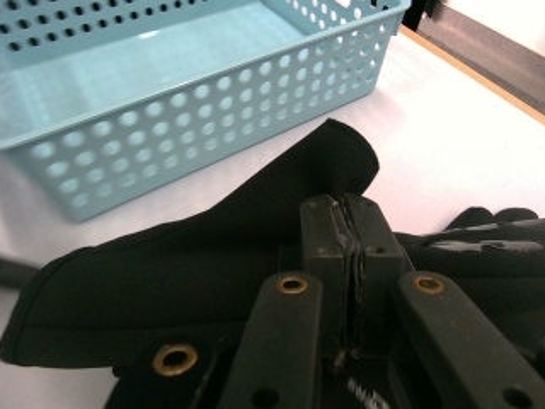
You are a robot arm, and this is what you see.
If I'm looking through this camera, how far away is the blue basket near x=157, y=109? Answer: Somewhere near 22.1 centimetres.
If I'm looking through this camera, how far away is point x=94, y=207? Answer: Somewhere near 25.0 centimetres.
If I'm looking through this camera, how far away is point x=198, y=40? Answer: Somewhere near 37.8 centimetres.
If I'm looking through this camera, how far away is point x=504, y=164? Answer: Somewhere near 28.8 centimetres.
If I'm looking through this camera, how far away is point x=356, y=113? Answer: Somewhere near 31.9 centimetres.
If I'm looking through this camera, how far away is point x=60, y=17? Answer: Somewhere near 34.3 centimetres.
